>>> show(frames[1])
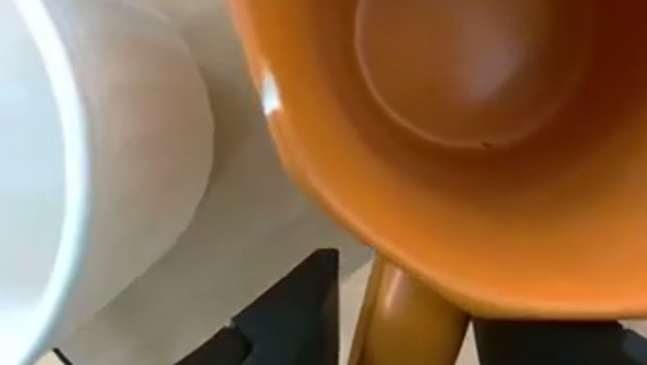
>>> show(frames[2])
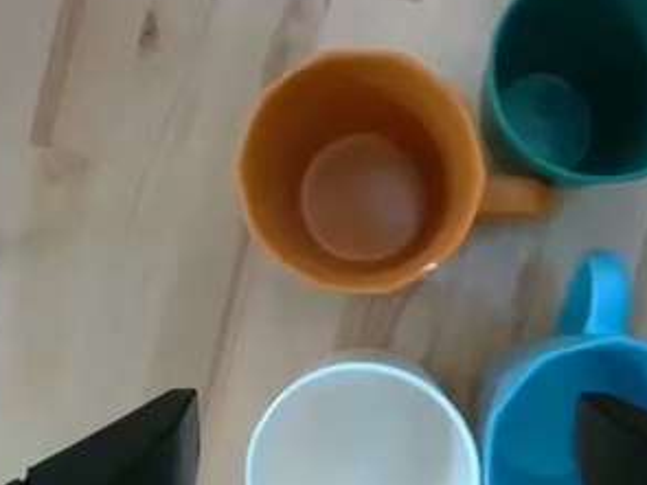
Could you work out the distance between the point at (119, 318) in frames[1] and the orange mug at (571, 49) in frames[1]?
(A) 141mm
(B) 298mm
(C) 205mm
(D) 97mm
A

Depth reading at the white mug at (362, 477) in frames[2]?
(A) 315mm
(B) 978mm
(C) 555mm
A

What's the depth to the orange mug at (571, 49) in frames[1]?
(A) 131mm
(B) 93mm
A

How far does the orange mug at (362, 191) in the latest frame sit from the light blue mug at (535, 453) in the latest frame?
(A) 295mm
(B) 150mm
B

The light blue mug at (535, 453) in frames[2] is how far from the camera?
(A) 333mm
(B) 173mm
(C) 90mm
A

